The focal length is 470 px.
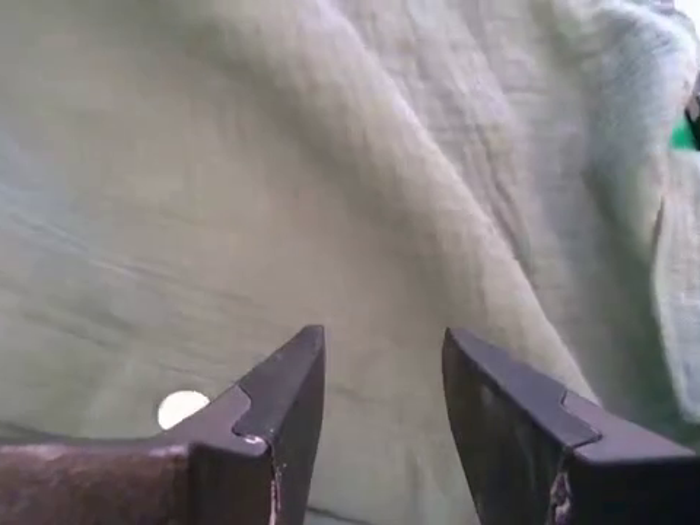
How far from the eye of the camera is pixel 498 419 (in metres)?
0.076

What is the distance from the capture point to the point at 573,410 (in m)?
0.068

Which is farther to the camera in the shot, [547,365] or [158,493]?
[547,365]

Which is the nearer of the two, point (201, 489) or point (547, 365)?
point (201, 489)

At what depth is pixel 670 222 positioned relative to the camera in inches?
6.77

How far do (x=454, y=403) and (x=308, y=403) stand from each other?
0.032 metres

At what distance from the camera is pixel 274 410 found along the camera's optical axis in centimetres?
6.5

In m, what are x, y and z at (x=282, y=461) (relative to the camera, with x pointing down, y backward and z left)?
(0.027, -0.062, 0.009)

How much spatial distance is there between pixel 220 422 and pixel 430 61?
179 mm

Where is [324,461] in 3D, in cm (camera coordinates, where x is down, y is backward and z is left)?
(5.5, -12.8, 0.7)

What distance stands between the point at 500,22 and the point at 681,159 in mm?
94

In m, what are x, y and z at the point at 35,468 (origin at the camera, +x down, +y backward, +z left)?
(0.016, -0.034, 0.024)

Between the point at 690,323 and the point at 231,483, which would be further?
the point at 690,323

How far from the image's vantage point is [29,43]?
0.513 ft

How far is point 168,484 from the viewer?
35 millimetres

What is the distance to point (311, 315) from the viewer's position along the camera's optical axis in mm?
145

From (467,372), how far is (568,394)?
19mm

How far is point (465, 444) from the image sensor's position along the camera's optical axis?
90mm

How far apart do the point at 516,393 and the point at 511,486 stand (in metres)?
0.014

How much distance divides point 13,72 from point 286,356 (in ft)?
0.476

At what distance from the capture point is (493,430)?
7.7 centimetres
